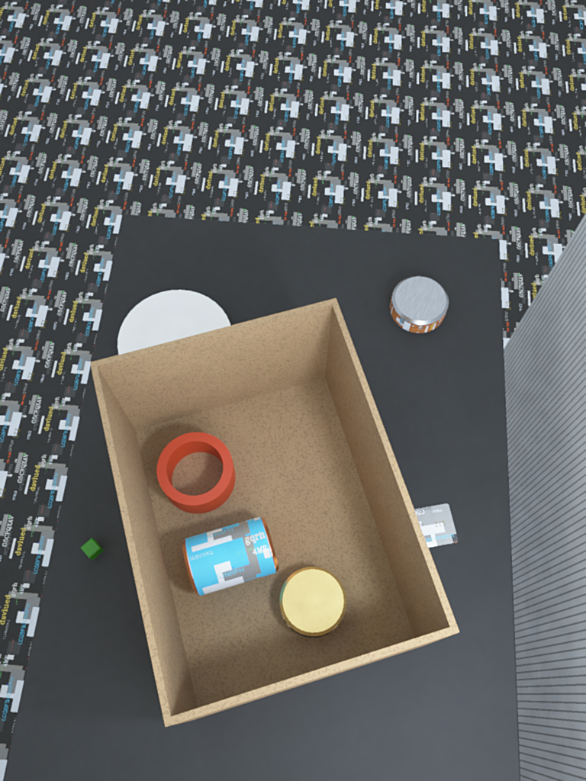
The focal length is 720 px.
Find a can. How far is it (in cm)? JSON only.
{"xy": [230, 556], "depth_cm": 88.6}
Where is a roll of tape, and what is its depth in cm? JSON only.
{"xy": [185, 449], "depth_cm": 99.2}
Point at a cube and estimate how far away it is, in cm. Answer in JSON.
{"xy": [91, 548], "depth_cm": 94.6}
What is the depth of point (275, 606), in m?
0.933
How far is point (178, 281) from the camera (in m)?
1.129
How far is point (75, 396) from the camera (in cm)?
194.9
